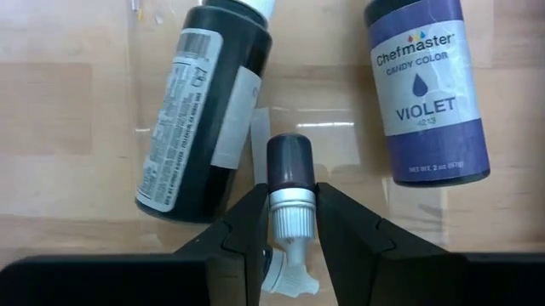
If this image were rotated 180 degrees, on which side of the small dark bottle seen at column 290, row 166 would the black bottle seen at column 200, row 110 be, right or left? right
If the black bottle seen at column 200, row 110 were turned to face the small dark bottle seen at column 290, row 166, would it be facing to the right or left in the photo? right
